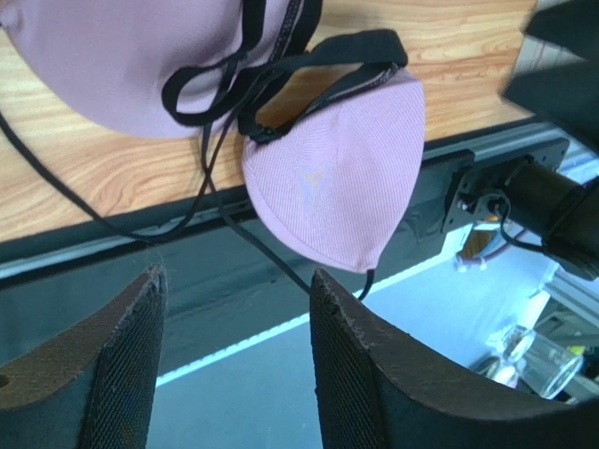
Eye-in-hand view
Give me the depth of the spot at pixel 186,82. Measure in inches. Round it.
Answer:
10
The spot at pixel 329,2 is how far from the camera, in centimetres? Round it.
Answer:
32
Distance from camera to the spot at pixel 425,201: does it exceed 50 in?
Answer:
nope
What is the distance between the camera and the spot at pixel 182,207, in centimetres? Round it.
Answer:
33
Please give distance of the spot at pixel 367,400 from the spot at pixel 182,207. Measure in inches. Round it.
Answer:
10
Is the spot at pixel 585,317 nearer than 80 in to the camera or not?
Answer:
yep
